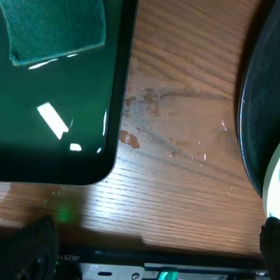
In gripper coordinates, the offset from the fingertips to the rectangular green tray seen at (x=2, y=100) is 12.5 cm to the left, 1.3 cm up and 12.3 cm forward.
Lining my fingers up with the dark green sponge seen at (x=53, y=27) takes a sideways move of 6.9 cm to the left.
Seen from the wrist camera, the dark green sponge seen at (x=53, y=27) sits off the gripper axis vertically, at 6.6 cm up.
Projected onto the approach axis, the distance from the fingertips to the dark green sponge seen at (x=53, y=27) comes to 10.9 cm.
